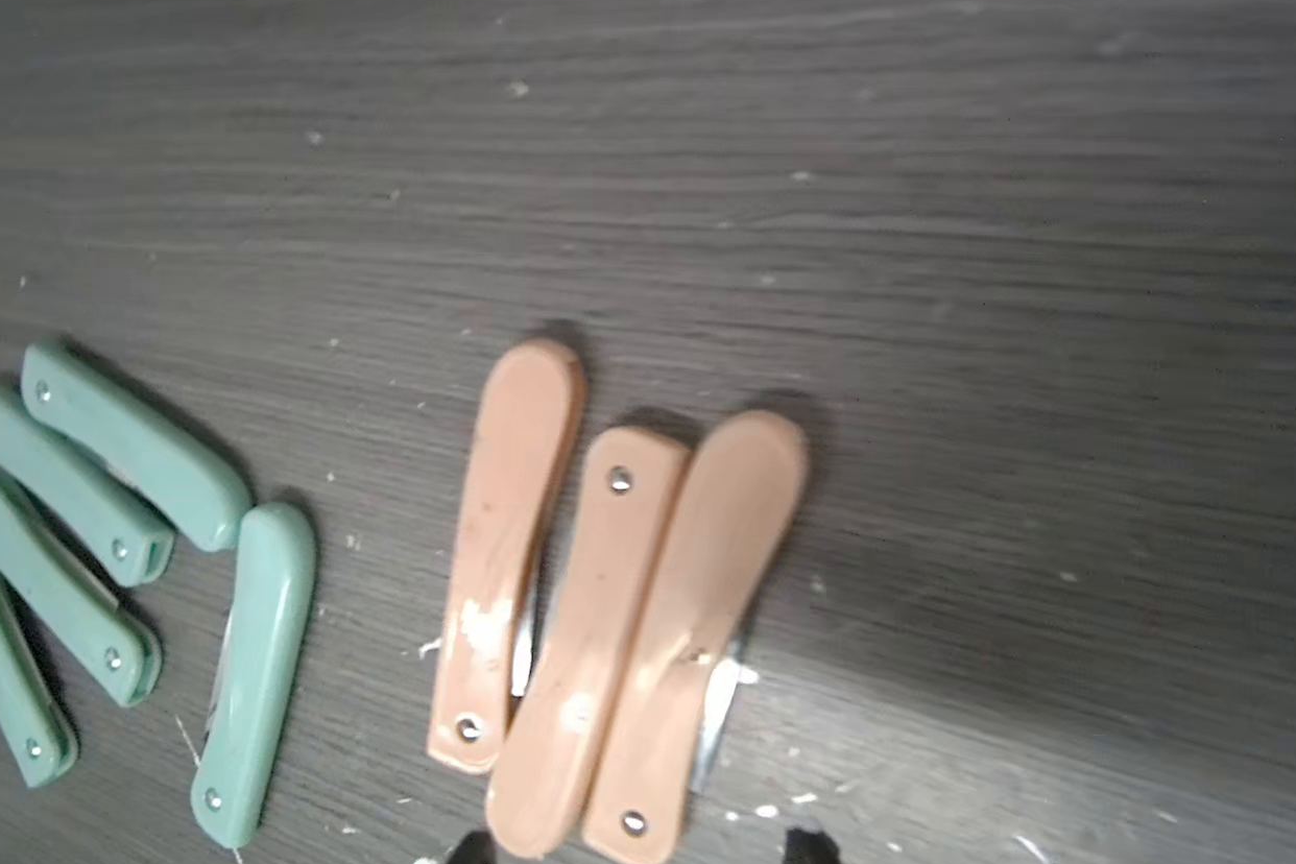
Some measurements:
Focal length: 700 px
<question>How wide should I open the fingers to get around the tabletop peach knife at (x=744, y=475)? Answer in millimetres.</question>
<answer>20mm</answer>
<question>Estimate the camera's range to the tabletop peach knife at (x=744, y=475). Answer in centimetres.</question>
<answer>13.8cm</answer>
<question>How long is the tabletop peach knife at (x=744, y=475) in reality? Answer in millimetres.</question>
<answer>100mm</answer>
